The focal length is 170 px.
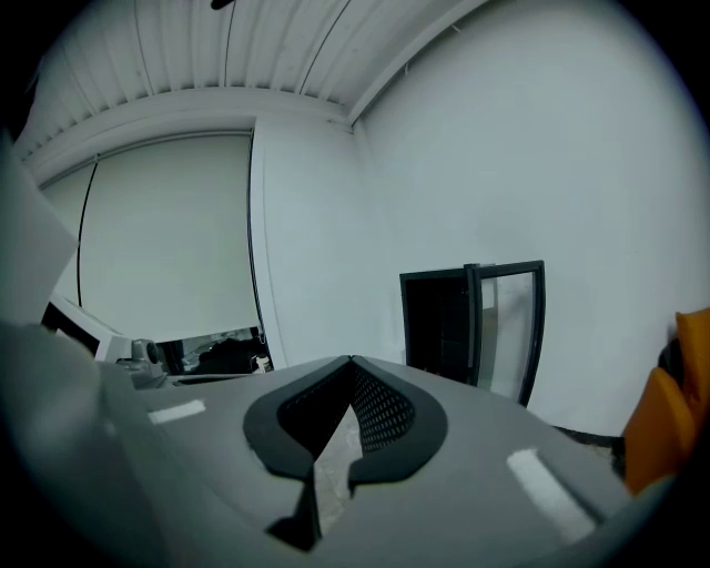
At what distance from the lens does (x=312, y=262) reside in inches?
47.76

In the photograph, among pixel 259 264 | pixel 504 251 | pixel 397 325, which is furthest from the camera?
pixel 397 325

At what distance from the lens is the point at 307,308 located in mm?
1181

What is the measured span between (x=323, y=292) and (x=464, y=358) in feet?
3.429

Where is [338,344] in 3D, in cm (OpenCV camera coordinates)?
(-12.5, 51.7, 128.2)

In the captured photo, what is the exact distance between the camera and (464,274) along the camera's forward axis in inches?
21.44

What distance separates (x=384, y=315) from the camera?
4.764 ft

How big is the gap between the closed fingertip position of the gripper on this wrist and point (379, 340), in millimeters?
1477

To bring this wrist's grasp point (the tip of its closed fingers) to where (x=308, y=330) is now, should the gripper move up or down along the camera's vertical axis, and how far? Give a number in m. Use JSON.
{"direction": "down", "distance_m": 0.316}

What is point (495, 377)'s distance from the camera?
71.2 centimetres

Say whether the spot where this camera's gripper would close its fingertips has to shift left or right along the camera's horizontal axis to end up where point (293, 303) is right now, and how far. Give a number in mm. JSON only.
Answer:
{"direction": "left", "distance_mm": 425}

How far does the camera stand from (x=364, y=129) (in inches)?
53.90

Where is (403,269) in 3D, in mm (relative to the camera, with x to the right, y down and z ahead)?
(382, -85, 1280)

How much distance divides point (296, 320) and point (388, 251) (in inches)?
35.65

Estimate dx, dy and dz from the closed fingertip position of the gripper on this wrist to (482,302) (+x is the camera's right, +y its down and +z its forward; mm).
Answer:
(438, 23, 377)

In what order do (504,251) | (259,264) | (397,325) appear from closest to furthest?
(504,251) → (259,264) → (397,325)

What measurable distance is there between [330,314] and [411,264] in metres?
0.722

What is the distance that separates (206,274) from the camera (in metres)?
0.962

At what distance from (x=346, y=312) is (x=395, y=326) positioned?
459mm

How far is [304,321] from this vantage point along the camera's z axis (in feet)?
3.815

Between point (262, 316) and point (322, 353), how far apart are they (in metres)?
0.521

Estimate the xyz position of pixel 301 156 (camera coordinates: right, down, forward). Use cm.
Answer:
(-44.9, -103.4, 118.5)

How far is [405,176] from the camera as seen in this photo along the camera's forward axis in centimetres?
112.1

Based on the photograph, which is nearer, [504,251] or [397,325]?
[504,251]

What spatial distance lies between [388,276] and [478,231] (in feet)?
2.579

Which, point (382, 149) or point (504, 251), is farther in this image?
point (382, 149)

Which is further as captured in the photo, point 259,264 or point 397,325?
point 397,325
